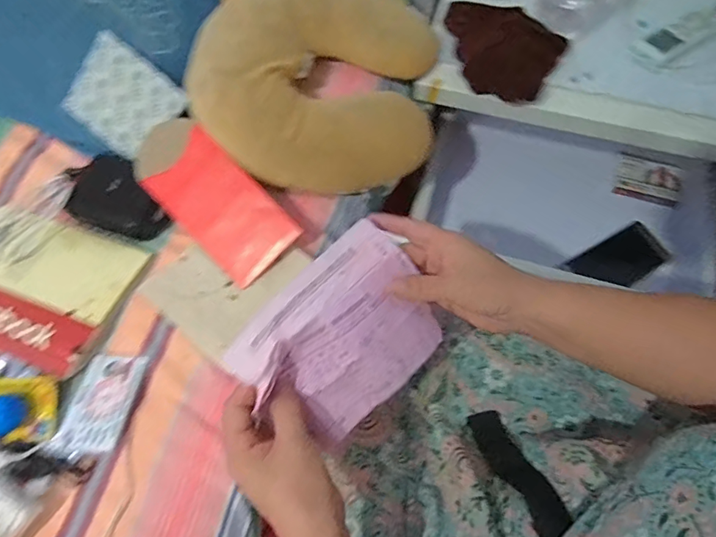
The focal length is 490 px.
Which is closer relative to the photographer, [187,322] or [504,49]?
[187,322]

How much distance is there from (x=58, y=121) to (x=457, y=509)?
609 mm

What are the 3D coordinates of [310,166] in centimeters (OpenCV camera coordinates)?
(-4.9, -10.8, 51.1)

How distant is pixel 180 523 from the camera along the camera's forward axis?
0.427 m

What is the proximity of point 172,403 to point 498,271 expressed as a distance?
1.031 feet

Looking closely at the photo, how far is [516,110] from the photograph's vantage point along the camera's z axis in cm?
58.0

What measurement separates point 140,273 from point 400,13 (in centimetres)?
44.3

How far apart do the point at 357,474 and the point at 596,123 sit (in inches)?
18.83

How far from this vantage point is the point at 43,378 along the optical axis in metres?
0.452

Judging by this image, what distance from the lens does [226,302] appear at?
0.494 m

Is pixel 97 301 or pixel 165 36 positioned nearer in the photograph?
pixel 97 301

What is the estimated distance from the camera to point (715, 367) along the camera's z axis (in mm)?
347

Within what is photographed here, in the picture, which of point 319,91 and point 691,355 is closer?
point 691,355

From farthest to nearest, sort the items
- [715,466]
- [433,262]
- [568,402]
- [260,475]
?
1. [568,402]
2. [433,262]
3. [260,475]
4. [715,466]

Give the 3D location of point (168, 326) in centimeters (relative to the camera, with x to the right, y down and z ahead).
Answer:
(-18.4, 5.6, 47.8)

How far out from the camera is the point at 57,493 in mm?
426

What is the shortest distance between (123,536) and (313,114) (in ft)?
1.378

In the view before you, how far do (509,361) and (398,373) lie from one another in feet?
0.515

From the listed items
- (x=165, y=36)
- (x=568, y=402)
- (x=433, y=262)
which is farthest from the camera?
(x=165, y=36)

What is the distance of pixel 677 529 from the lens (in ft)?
0.862

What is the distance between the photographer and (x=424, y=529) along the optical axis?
42.2 cm

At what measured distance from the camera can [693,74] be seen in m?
0.582

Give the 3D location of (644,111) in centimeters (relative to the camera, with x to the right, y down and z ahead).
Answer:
(34.2, -18.8, 57.0)
